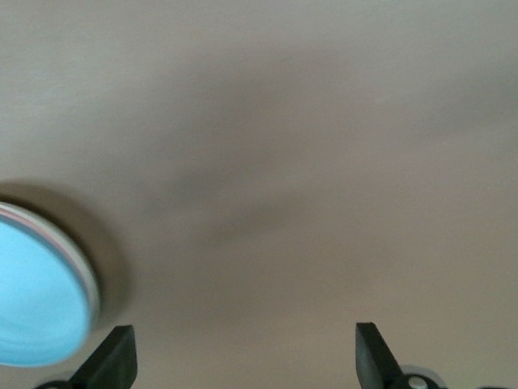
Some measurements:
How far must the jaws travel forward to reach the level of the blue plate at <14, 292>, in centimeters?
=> Approx. 20.8 cm
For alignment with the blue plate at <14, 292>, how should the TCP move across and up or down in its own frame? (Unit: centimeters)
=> Left 24.9 cm and down 6.6 cm
